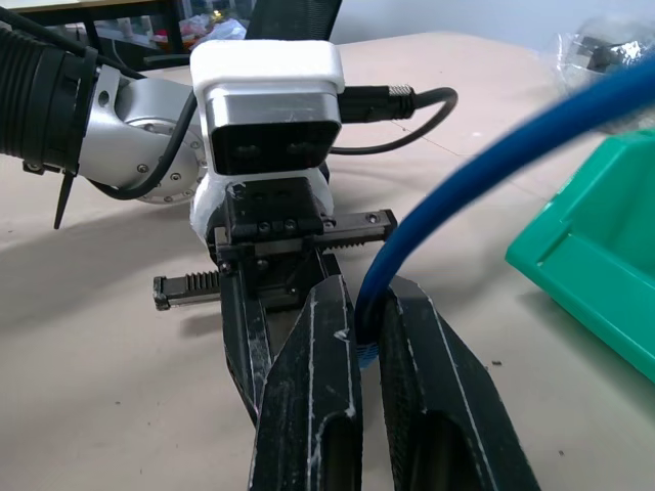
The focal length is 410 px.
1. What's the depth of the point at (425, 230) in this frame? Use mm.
68
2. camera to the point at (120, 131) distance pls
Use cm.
19.1
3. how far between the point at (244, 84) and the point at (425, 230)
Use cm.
7.7
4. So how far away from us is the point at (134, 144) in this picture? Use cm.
19.8
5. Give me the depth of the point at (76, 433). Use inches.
5.6
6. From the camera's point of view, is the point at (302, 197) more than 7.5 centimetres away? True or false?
true
